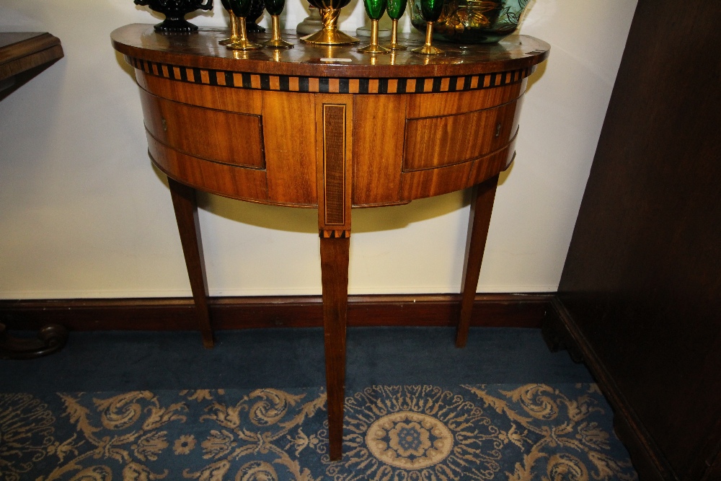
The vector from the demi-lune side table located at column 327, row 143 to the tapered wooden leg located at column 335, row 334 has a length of forty-five centimetres.
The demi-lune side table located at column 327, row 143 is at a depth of one hundred fourteen centimetres.
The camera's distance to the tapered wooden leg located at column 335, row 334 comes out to one hundred thirty-nine centimetres.
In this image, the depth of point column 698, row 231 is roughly one hundred thirty-five centimetres.
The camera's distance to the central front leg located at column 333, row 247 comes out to one hundred twenty-seven centimetres.
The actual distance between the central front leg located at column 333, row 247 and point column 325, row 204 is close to eleven centimetres.
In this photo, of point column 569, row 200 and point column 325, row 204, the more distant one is point column 569, row 200.
